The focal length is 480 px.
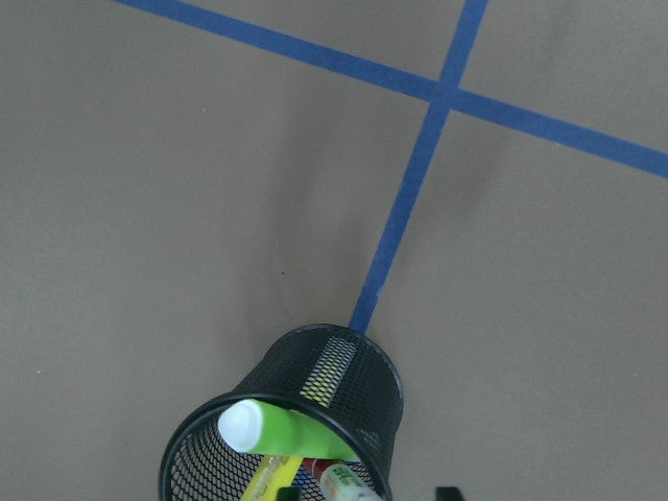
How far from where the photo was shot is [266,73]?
0.250 meters

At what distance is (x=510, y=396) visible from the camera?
0.817ft

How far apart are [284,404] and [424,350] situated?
0.101 m

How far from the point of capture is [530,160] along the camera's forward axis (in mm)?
230

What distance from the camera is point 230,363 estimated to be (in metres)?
0.280

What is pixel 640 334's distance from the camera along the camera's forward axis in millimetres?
231

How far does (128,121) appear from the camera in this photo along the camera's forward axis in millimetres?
270

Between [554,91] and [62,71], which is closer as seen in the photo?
[554,91]

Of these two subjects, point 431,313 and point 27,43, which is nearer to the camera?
point 431,313

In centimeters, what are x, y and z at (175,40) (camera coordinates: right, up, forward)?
(-8.4, 11.3, 25.8)

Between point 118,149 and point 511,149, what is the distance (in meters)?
0.212

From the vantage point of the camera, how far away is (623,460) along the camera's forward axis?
24.2cm

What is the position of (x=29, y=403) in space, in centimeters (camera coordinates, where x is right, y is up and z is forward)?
(-19.9, -9.9, 31.5)

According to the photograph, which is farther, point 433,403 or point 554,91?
point 433,403

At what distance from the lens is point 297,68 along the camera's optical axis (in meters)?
0.246

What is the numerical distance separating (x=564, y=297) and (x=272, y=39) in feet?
0.638

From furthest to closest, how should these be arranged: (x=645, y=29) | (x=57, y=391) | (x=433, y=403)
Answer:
(x=57, y=391), (x=433, y=403), (x=645, y=29)

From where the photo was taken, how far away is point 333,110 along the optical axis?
9.67 inches

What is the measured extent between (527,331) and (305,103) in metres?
0.161

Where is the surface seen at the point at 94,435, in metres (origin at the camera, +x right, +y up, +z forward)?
(-0.153, -0.117, 0.308)

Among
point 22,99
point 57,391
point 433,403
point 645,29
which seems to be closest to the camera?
point 645,29

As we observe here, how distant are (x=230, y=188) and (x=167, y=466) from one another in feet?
0.462

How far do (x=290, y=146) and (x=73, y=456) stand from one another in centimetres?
24.7
